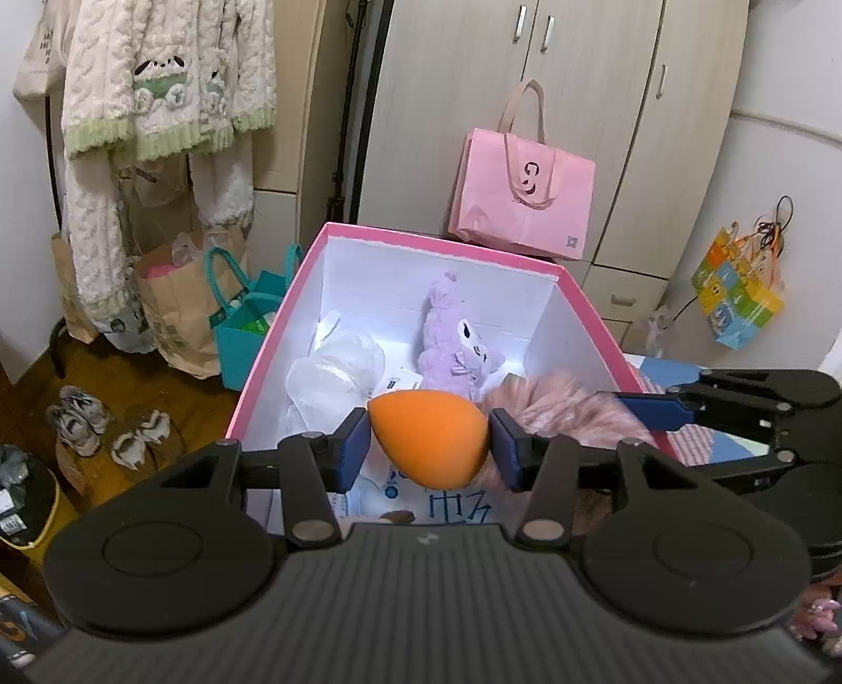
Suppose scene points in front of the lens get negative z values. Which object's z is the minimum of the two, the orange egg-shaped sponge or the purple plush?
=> The purple plush.
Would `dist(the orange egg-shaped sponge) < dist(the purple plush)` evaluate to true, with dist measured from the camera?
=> Yes.
